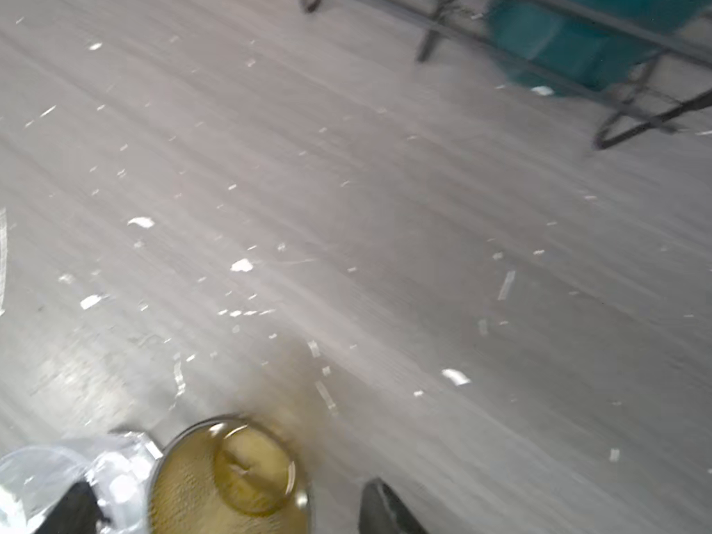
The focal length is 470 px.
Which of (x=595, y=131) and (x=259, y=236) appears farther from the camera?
(x=595, y=131)

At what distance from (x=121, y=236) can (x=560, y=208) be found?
0.270 meters

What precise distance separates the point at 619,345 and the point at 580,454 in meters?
0.058

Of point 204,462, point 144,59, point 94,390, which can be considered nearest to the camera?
point 204,462

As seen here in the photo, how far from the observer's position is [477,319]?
0.296 metres

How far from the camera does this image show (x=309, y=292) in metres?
0.291

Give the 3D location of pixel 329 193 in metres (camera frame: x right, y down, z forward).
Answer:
(-0.020, -0.043, 0.300)

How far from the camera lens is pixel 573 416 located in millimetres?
293

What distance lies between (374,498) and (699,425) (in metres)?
0.262

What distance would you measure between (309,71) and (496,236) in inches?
5.95

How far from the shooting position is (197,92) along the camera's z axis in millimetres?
303

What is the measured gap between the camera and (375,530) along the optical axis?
0.292ft

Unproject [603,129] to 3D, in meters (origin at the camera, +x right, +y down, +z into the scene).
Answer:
(0.135, -0.075, 0.313)

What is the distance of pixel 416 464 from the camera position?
283 mm

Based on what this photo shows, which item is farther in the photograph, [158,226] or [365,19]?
[365,19]

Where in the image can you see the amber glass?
(228,516)

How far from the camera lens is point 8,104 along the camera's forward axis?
29.3 centimetres

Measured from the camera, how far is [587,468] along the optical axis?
0.290 metres
